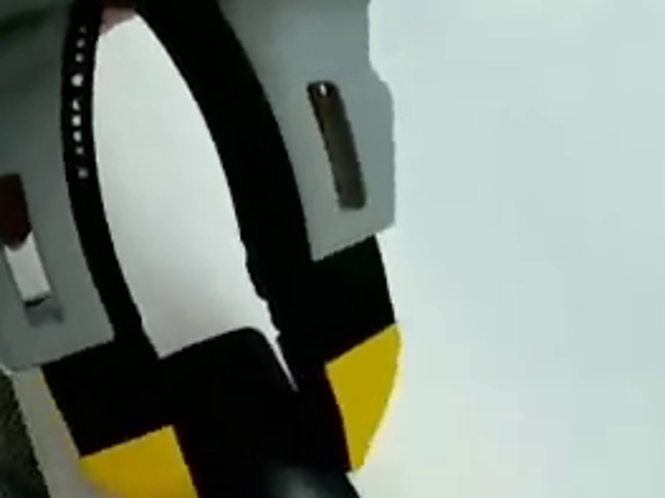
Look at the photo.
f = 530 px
deeper object, the remote control at (233, 388) vs the spot at (433, 3) = spot at (433, 3)
the spot at (555, 461) distance from lens (centimeters) = 17
the spot at (109, 185) to the spot at (466, 446) depth separation (centimeters) = 4
3D dist the spot at (552, 340) to the remote control at (233, 388) (centimeters) = 12
Euclidean distance the spot at (555, 461) to the spot at (109, 185) (centimeters) = 20
